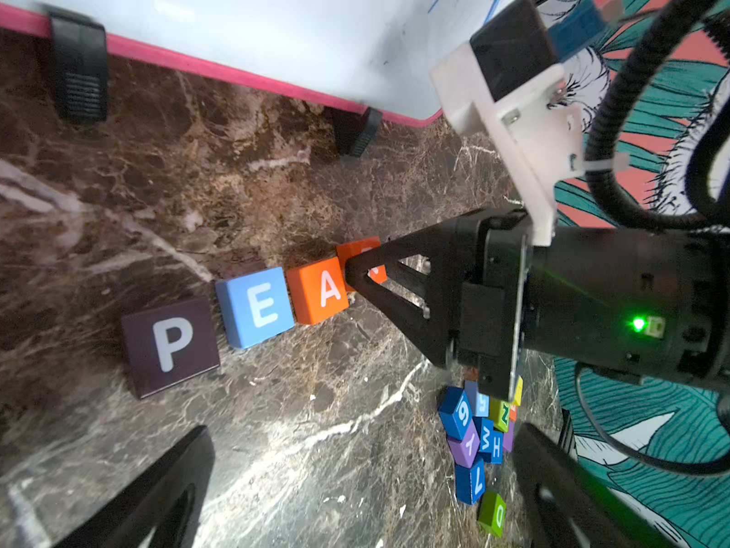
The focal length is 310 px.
i need the depth for the point at [405, 46]
Answer in cm. Reply in plain English.
=> Close to 17.7 centimetres.
What's the distance to the point at [231, 339] from the camera position (cm)? Reply in plain English.
=> Looks like 14.1 centimetres.
From where the camera is, is the point at [156, 167] the more distant one compared to the point at [397, 153]?
=> No.
What distance is the point at [482, 358] from the camera at (cm)? Reply in plain English.
=> I'd say 11.9 centimetres.
What's the 3D distance the point at [104, 79] to the point at [231, 339] (cm)? Reply in plain English.
=> Approximately 10.1 centimetres.
depth from camera for the point at [104, 79]
Answer in cm. Reply in plain English.
=> Estimated at 9.9 centimetres.
What distance separates the point at [119, 243] from the camera (cm)? Reply in plain English.
=> It's about 11.7 centimetres away.
How far apart are the point at [405, 46] and the point at [482, 358] in real space, point to point (cm)? Reply in plain English.
=> I'd say 16.7 centimetres.
